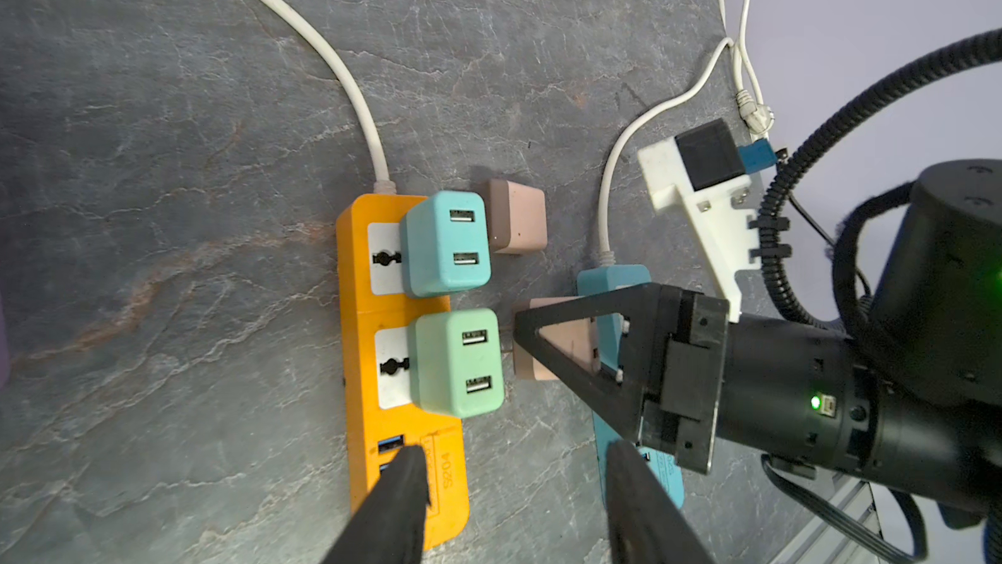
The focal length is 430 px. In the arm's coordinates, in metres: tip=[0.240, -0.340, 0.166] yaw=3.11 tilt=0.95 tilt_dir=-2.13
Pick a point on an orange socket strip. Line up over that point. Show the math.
Orange socket strip: at (381, 310)
Spot straight below the gripper: (505, 473)
Gap right in the picture ≈ 0.011 m (measured in the arm's xy plane; from this camera angle, the point appears left of the landing spot)
Gap up in the picture ≈ 0.047 m
Picture right, in the arm's axes = (cos(yaw), sin(yaw)) = (cos(3.11), sin(3.11)) = (-1.000, 0.032)
Picture up, in the arm's axes = (-sin(yaw), cos(yaw)) = (-0.032, -1.000)
Move = gap right × picture right + gap up × picture up = 0.011 × (-1.000, 0.032) + 0.047 × (-0.032, -1.000) = (-0.013, -0.047) m
Goal = tip + move = (0.240, -0.340) + (-0.013, -0.047) = (0.227, -0.387) m
Distance to move = √((-0.013)² + (-0.047)²) = 0.049 m
Lined up to begin with (within 0.02 m)? 0.049 ≥ 0.02, so no
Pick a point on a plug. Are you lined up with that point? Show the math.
Plug: at (444, 226)
Spot straight below the gripper: (505, 473)
Gap right in the picture ≈ 0.019 m (measured in the arm's xy plane; from this camera angle, the point appears left of the landing spot)
Gap up in the picture ≈ 0.077 m
Picture right, in the arm's axes = (cos(yaw), sin(yaw)) = (cos(3.11), sin(3.11)) = (-1.000, 0.032)
Picture up, in the arm's axes = (-sin(yaw), cos(yaw)) = (-0.032, -1.000)
Move = gap right × picture right + gap up × picture up = 0.019 × (-1.000, 0.032) + 0.077 × (-0.032, -1.000) = (-0.021, -0.076) m
Goal = tip + move = (0.240, -0.340) + (-0.021, -0.076) = (0.219, -0.416) m
Distance to move = √((-0.021)² + (-0.076)²) = 0.079 m
Lined up (within 0.02 m)? 0.079 ≥ 0.02, so no
